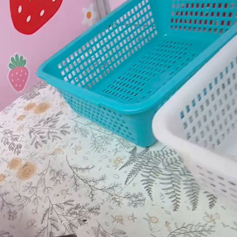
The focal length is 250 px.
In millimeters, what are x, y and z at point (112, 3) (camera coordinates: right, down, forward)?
(-32, -313, 818)

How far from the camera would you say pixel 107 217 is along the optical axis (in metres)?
0.334

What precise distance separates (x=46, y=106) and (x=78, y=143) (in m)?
0.160

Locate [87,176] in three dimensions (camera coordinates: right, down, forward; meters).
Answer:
(-0.049, 0.085, 0.393)

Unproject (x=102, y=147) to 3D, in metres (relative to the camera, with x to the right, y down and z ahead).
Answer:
(-0.030, 0.047, 0.435)

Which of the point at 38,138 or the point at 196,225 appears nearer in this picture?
the point at 196,225

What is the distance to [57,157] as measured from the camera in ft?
1.435

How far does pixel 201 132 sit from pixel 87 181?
0.163m

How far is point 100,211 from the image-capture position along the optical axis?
342 mm

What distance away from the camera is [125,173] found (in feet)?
1.261

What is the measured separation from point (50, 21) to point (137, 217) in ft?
1.902

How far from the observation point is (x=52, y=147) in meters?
0.460

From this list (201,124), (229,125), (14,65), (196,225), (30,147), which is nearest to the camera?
(196,225)

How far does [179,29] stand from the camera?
63.5 centimetres

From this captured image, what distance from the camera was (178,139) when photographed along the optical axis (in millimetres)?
269

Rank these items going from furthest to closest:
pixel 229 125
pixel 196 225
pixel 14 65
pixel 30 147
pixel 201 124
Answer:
1. pixel 14 65
2. pixel 30 147
3. pixel 229 125
4. pixel 201 124
5. pixel 196 225

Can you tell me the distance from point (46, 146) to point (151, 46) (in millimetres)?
328

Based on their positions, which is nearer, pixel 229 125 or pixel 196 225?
pixel 196 225

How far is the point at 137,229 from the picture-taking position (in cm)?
31.8

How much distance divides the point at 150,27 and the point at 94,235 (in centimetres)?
46.4

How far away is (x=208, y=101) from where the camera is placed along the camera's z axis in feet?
1.132

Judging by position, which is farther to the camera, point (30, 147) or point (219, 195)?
point (30, 147)

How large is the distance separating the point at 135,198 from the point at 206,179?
0.090 m
